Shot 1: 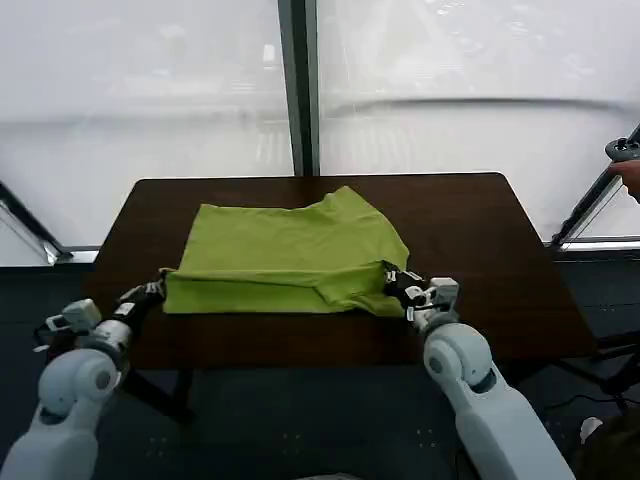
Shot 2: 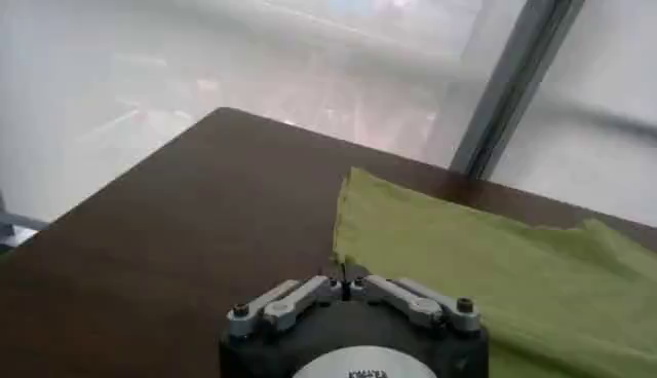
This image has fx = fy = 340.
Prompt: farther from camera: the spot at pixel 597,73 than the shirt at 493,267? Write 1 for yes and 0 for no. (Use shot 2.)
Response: 1

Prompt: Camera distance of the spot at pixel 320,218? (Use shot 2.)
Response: 388 mm

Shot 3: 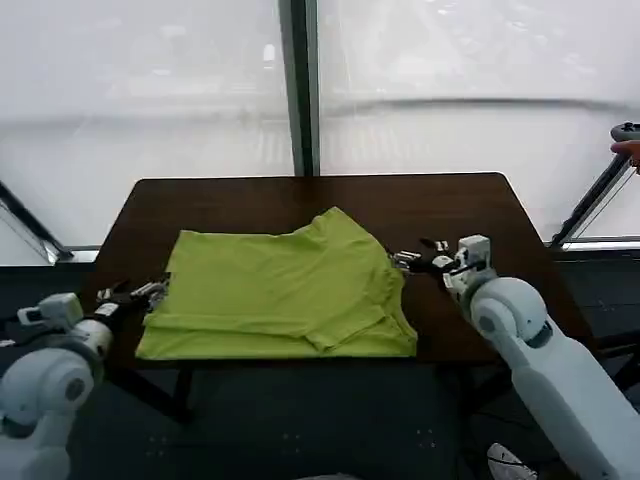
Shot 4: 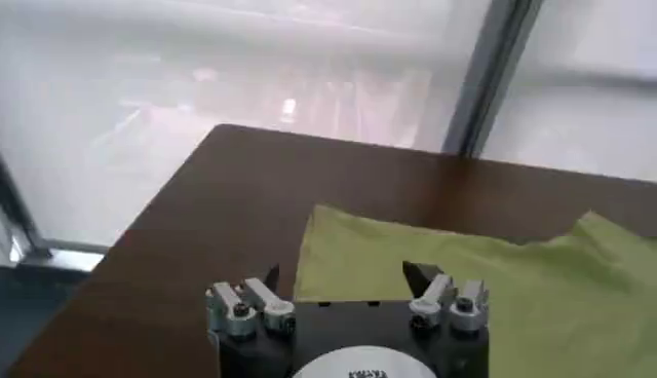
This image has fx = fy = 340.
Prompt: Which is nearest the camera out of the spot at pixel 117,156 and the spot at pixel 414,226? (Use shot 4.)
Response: The spot at pixel 414,226

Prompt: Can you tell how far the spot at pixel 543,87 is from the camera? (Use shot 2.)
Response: 714 mm

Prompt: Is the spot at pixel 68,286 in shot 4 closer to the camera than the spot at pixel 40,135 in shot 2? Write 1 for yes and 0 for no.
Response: 0

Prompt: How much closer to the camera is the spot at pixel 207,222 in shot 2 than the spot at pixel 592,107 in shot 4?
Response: 419 mm

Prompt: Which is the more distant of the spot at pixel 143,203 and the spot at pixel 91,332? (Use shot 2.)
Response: The spot at pixel 143,203

